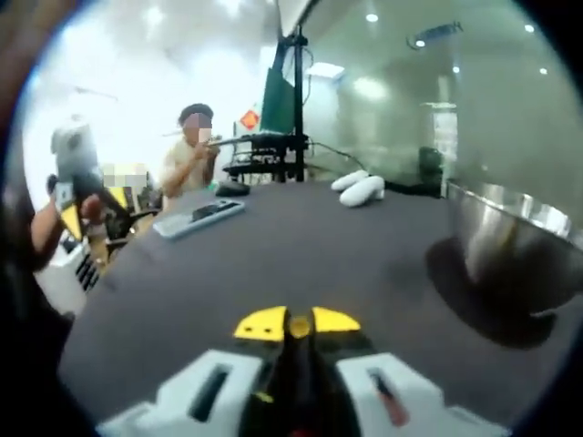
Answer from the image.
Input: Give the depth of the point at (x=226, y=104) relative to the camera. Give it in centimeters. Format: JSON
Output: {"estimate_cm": 328.5}
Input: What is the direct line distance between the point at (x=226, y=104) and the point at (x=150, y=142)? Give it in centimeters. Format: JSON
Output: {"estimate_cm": 181.9}
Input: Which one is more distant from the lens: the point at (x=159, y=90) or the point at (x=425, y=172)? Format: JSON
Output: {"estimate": "point at (x=159, y=90)"}
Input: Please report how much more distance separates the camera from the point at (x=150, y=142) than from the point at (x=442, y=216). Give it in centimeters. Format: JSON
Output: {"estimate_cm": 254.1}
